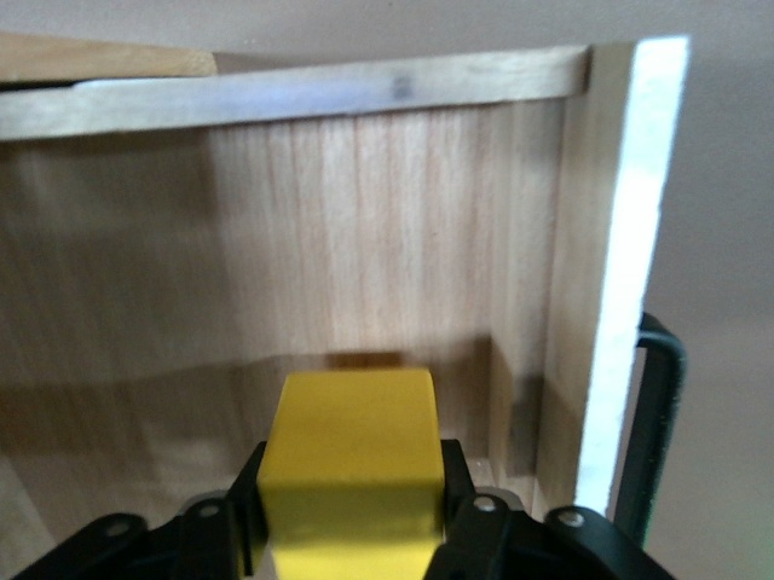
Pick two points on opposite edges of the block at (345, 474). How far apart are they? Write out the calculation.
True size ≈ 4.9 cm
Opposite edges: (258, 474), (443, 474)
Size in pixels = 443 - 258 = 185 px
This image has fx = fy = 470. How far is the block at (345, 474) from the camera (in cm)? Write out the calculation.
Depth = focal length × true size / size in pixels = 470 × 4.9 / 185 = 12.4 cm
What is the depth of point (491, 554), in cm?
8.9
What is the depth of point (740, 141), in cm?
25.5
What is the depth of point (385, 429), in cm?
13.7
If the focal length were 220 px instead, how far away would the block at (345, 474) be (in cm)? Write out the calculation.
Depth = focal length × true size / size in pixels = 220 × 4.9 / 185 = 5.8 cm
